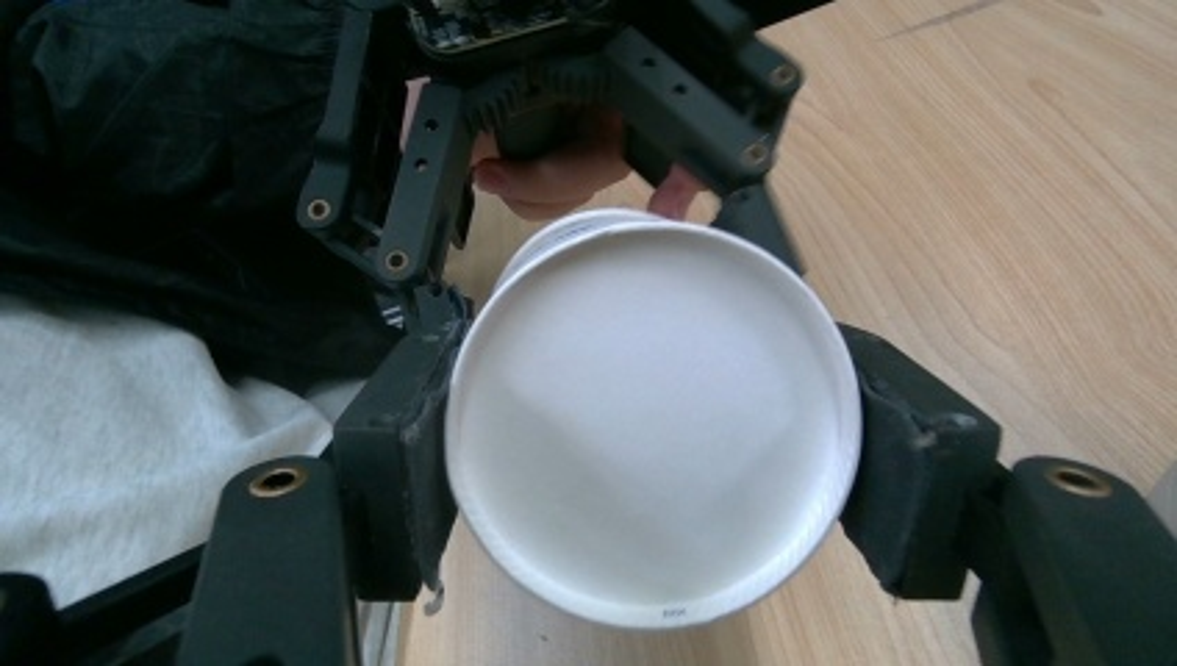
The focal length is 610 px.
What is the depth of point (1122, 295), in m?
0.225
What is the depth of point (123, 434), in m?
0.246
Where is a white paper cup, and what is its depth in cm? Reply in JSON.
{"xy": [656, 420], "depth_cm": 7.4}
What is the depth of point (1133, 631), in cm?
4.7
